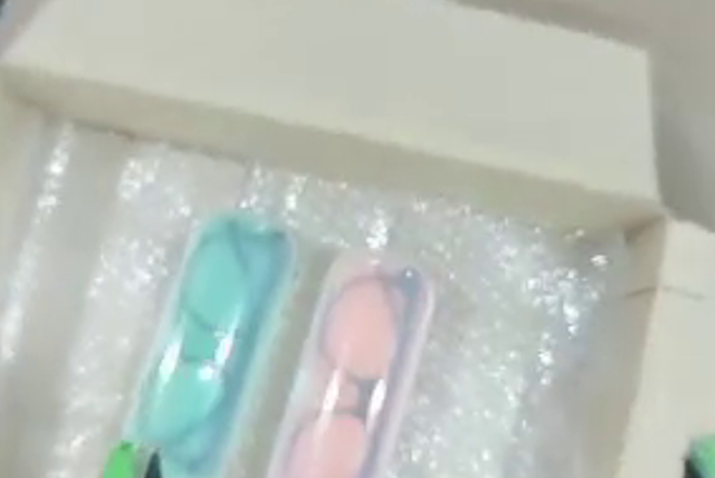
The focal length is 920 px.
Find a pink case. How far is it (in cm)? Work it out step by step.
Pixel: (372, 317)
Edges: (295, 384), (399, 416)
Apparent span = √((399 − 295)² + (416 − 384)²) = 109 px
True span ≈ 6.1 cm
Depth = focal length × true span / apparent span = 920 × 6.1 / 109 = 51.5 cm
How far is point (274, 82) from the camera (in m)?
0.462
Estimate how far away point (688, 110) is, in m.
0.550
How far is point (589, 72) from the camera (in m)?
0.485
